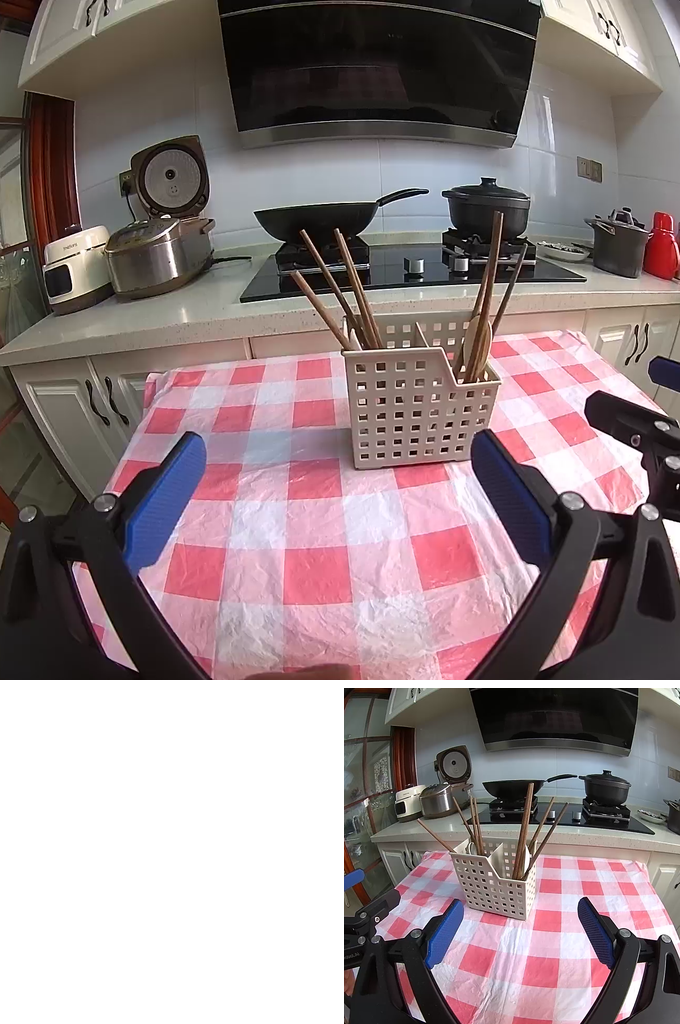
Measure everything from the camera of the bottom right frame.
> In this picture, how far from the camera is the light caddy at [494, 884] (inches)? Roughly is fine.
11
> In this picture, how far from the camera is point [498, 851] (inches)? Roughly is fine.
12
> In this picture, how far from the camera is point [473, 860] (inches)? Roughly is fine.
11
